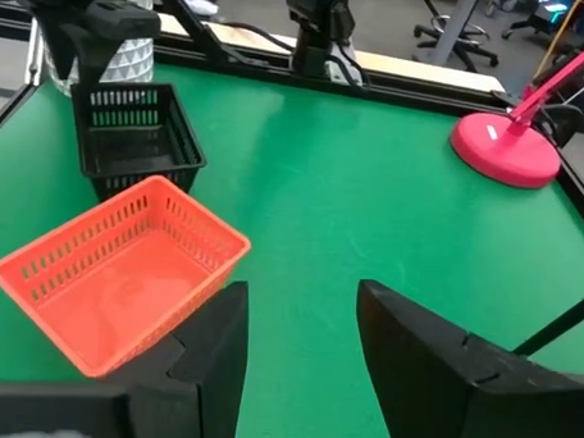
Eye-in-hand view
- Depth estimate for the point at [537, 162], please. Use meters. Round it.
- 0.57 m or so.
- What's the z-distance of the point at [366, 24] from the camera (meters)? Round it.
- The point at [366, 24] sits about 3.20 m away.
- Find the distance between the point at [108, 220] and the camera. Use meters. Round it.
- About 0.33 m from the camera.
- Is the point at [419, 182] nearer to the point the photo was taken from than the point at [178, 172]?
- nope
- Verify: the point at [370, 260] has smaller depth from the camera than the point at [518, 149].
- yep
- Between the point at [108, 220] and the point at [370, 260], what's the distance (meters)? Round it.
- Estimated: 0.24 m.
